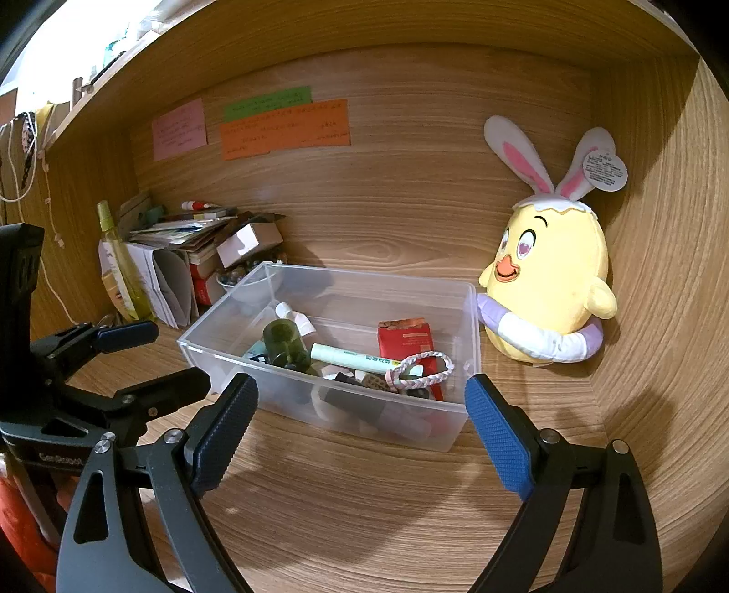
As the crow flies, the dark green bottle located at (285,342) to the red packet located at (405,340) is 12.1 centimeters.
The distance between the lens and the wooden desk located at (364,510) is 16.8 centimeters.
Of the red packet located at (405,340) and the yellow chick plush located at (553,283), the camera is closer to the yellow chick plush.
